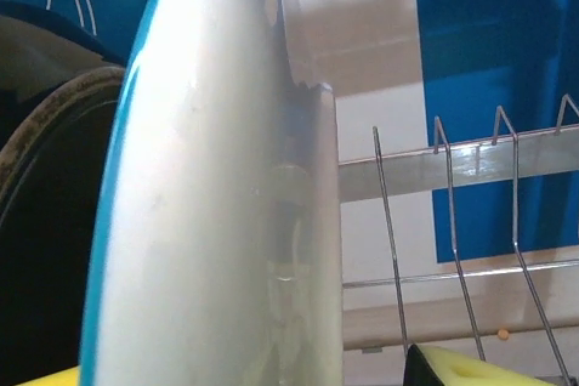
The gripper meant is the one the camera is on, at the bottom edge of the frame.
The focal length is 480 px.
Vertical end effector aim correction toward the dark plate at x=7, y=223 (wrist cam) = up
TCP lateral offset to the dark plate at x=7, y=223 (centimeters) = 5 left
